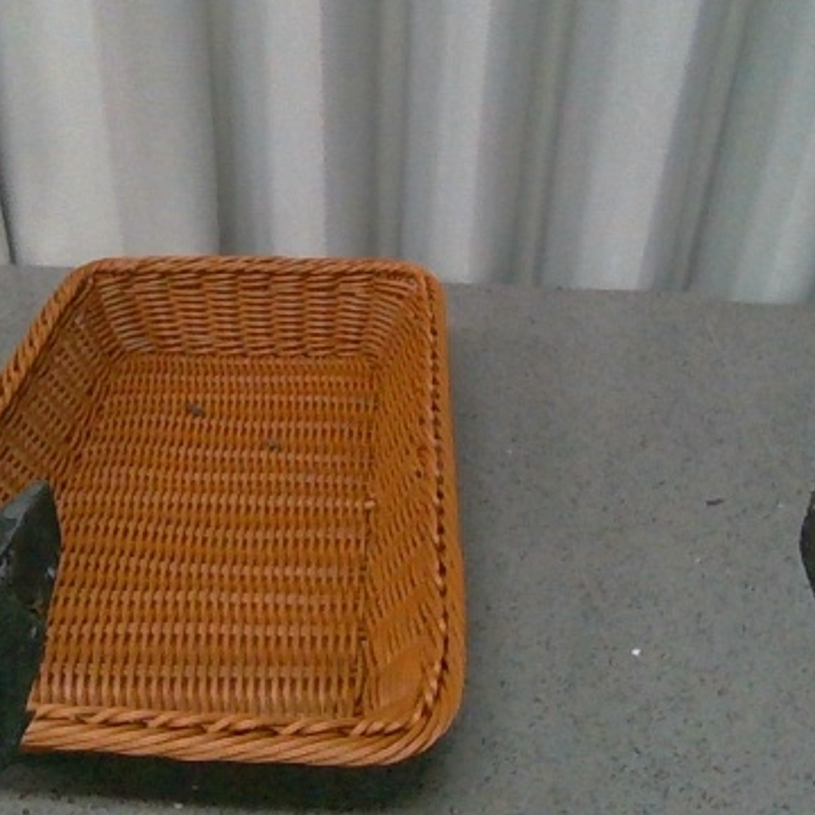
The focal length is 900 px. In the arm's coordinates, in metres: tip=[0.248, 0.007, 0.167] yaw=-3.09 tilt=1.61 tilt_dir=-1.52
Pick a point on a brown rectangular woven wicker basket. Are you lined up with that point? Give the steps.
Brown rectangular woven wicker basket: pixel (222, 496)
Going straight down, the gripper lands: below the image
Gap right in the image ≈ -0.078 m
Gap up in the image ≈ 0.304 m
Image right, in the arm's axes = (cos(yaw), sin(yaw)) = (cos(-3.09), sin(-3.09)) = (-0.999, -0.052)
Image up, in the arm's axes = (-sin(yaw), cos(yaw)) = (0.052, -0.999)
Move = gap right * image right + gap up * image up = -0.078 * (-0.999, -0.052) + 0.304 * (0.052, -0.999) = (0.094, -0.300) m
Target = tip + move = (0.248, 0.007) + (0.094, -0.300) = (0.342, -0.293) m
Distance to move = sqrt(0.094^2 + (-0.300)^2) = 0.314 m
Lined up (within 0.02 m)? 0.314 >= 0.02, so no
